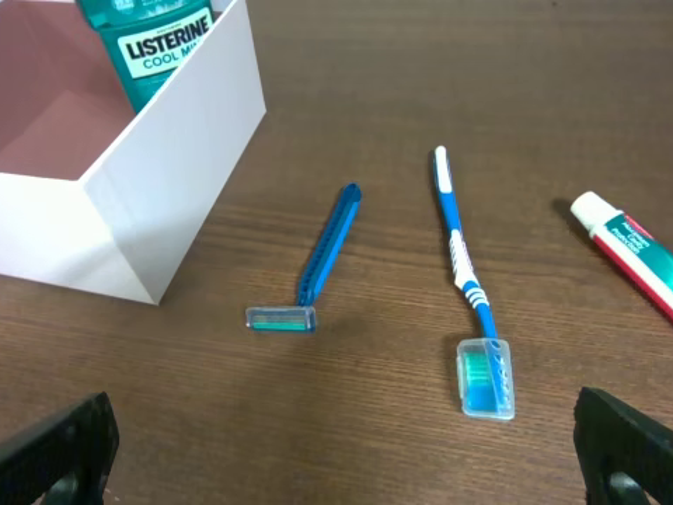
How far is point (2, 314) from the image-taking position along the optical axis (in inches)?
10.11

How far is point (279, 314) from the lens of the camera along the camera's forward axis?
0.240 meters

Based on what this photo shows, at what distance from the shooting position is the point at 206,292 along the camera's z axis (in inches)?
10.23

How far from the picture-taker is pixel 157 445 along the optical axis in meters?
0.207

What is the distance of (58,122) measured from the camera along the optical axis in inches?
14.71

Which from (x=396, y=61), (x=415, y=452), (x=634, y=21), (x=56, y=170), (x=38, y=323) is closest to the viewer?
(x=415, y=452)

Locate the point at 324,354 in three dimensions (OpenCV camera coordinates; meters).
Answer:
(-0.006, 0.052, 0.232)

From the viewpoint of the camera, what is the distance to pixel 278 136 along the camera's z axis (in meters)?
0.348

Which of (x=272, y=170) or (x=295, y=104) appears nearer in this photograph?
(x=272, y=170)

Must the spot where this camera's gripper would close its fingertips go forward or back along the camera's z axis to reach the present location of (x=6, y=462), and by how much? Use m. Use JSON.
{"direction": "back", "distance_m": 0.029}

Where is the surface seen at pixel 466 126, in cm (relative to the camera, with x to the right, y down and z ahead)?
(9.9, -9.6, 34.6)

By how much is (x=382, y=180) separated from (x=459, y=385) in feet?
0.492

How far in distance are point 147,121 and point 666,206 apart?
0.307 m

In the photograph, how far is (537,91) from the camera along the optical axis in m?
0.371

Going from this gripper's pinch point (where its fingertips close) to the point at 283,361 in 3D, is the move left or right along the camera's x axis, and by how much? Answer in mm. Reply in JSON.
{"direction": "left", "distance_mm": 26}

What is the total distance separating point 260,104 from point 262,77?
0.067 m

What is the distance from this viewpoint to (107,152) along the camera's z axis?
19.6 centimetres

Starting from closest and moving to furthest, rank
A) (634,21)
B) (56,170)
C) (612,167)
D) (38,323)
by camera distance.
(38,323), (612,167), (56,170), (634,21)

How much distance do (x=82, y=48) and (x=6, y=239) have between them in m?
0.208

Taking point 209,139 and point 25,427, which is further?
point 209,139

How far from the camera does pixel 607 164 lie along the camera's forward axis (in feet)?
1.021

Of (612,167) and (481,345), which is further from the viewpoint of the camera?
(612,167)

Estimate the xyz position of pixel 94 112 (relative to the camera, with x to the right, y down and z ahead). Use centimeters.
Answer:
(-20.4, -11.8, 38.0)

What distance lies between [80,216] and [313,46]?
31.2 cm

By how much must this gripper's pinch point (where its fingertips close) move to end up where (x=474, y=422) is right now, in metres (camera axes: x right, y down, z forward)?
(0.063, 0.043, 0.112)

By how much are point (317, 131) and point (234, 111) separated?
6.8 cm

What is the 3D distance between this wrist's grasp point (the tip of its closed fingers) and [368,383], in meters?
0.130
